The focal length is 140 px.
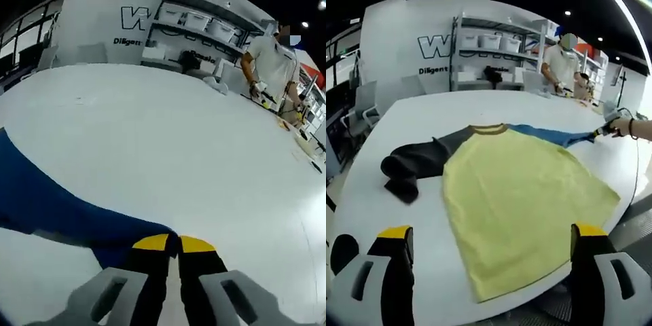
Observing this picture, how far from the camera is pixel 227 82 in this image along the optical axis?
1.383 m

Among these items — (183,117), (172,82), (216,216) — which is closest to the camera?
(216,216)

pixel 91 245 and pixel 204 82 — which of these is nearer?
pixel 91 245

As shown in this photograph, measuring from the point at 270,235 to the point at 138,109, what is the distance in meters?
0.338

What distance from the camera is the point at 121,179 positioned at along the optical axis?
16.4cm

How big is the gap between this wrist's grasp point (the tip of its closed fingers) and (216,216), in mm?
55

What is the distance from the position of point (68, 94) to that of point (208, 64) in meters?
1.984

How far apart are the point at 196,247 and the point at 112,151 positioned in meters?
0.161

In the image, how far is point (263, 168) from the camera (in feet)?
0.827

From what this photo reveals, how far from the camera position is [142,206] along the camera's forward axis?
0.147m

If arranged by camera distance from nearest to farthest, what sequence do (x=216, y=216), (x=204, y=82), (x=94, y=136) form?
(x=216, y=216) → (x=94, y=136) → (x=204, y=82)

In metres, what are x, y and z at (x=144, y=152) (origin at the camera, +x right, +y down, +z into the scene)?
(-0.027, -0.015, 0.204)

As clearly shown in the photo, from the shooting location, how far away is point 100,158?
0.179 meters

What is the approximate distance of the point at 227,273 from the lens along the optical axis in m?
0.051

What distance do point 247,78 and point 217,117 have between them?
2.521 ft

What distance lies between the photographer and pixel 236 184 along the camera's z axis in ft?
0.654

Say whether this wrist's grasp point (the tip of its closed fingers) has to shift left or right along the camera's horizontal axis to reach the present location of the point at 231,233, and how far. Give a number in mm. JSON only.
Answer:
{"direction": "right", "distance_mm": 63}

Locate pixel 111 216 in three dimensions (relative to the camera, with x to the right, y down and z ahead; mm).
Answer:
(-49, 50, 122)

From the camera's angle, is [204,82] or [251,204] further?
[204,82]

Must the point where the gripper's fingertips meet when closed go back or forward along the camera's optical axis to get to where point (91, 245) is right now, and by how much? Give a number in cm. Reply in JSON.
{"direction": "back", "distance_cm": 2.2}

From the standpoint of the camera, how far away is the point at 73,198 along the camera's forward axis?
0.126 meters

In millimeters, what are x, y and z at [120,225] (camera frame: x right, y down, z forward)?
(-39, 55, 116)

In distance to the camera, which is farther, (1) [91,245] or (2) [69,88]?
(2) [69,88]

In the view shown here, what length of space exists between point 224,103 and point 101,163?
0.513 metres

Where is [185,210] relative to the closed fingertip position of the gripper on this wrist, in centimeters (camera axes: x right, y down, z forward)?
(0.7, -0.8, 3.0)

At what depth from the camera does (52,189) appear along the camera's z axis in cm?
12.5

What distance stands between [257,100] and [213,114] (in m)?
0.719
